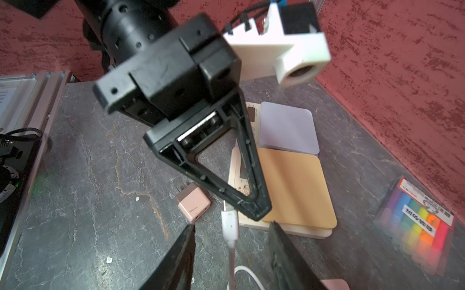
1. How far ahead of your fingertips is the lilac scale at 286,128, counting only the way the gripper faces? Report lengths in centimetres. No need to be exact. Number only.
27
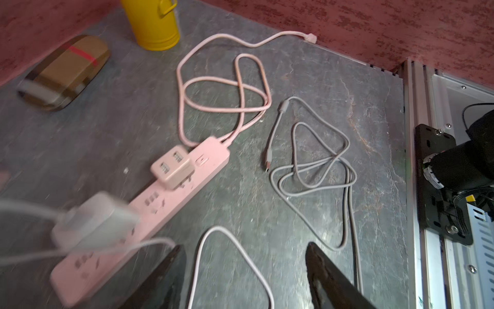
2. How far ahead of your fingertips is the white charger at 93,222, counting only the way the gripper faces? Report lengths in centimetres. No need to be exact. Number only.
5
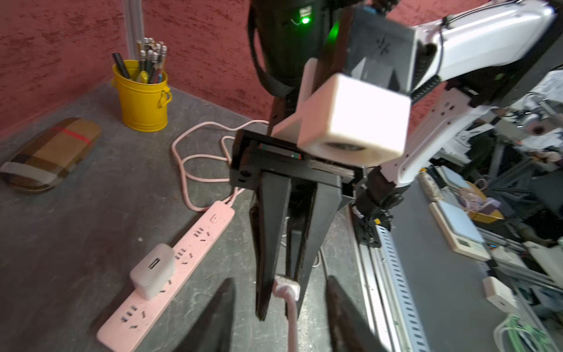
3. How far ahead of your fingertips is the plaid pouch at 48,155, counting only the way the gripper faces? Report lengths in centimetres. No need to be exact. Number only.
24
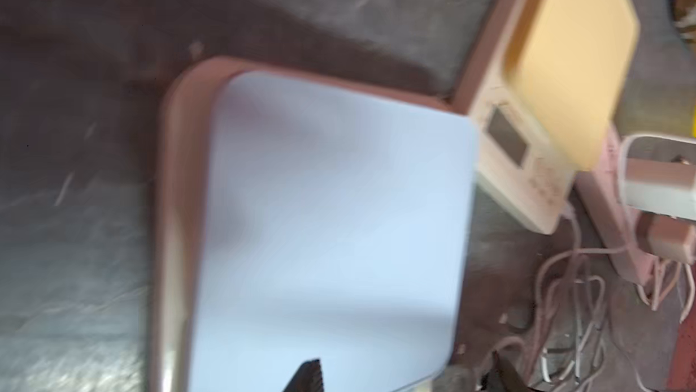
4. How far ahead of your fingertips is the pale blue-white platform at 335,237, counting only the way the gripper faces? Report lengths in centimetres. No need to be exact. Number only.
6
